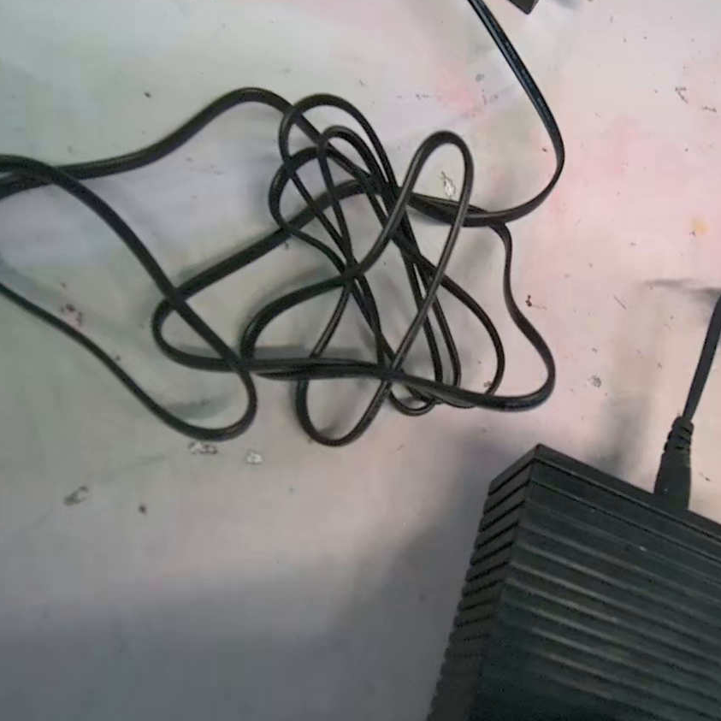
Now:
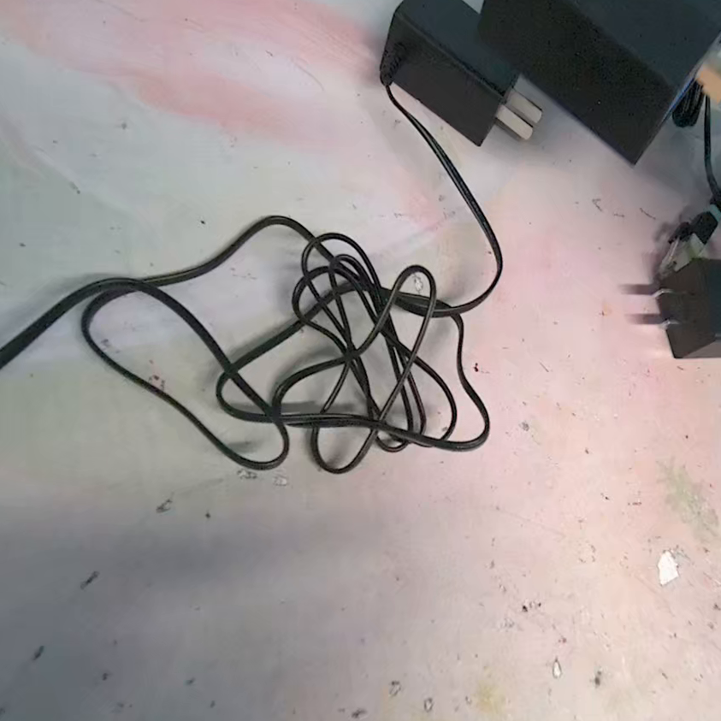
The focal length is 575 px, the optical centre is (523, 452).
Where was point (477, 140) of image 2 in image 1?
[525, 6]
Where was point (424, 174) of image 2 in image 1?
[456, 45]
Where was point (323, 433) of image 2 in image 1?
[314, 388]
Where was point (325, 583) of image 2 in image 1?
[316, 606]
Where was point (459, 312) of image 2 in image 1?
[504, 222]
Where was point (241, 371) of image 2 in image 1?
[191, 300]
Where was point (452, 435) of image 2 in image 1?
[499, 389]
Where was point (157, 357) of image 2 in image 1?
[74, 279]
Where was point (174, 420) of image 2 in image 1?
[93, 369]
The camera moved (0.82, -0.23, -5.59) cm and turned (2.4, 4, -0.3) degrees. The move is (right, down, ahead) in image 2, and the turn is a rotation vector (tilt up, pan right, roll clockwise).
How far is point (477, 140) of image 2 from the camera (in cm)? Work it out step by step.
In image 1: (525, 6)
Lens distortion: small, but non-square pixels can throw off triangulation
Estimated depth ≈ 24.8 cm
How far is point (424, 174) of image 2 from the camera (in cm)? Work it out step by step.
In image 1: (456, 45)
Lens distortion: small, but non-square pixels can throw off triangulation
Estimated depth ≈ 23.1 cm
